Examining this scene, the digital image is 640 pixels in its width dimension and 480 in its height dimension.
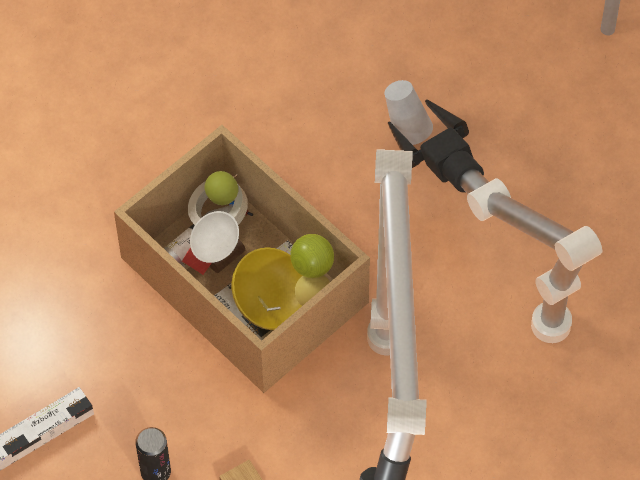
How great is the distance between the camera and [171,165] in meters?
4.35

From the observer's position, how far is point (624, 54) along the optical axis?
15.302 ft

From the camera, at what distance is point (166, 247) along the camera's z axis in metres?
4.41

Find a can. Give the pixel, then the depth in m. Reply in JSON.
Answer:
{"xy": [153, 454], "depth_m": 4.122}

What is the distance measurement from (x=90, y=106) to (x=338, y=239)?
2.054 ft

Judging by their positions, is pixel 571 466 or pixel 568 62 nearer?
pixel 571 466

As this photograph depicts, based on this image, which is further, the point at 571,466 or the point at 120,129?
the point at 120,129

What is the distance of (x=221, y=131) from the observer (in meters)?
4.39

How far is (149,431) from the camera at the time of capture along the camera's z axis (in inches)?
162.97

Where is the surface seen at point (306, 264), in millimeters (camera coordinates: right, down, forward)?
(-24, 43, 4256)

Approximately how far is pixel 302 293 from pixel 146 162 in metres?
0.46

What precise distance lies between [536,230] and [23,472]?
98.5cm

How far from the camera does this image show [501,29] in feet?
15.40

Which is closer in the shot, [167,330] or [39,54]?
[167,330]

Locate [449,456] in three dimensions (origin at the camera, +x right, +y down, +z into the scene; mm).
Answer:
(226, 378, 4260)

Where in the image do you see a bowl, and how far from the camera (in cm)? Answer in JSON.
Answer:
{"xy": [214, 237], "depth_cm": 434.2}

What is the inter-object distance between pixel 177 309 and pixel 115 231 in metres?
0.20

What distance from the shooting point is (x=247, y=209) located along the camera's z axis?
4499 mm

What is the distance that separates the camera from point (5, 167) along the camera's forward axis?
454.9cm
